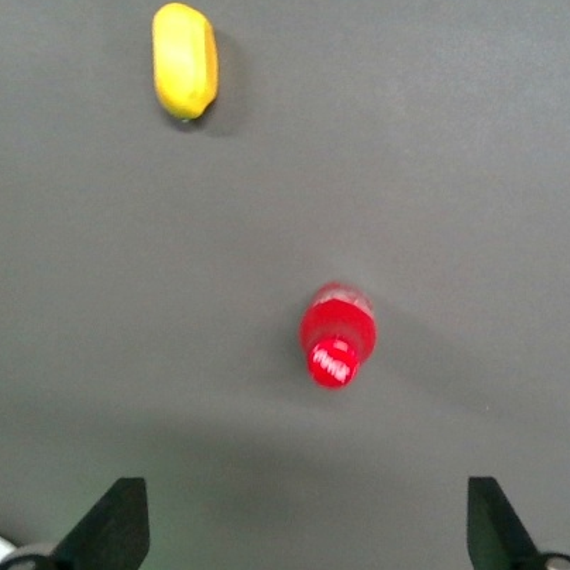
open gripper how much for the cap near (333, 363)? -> Approximately 26mm.
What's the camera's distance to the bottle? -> Approximately 310mm.
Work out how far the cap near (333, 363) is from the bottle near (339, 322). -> Approximately 36mm.
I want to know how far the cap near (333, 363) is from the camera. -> Approximately 280mm.
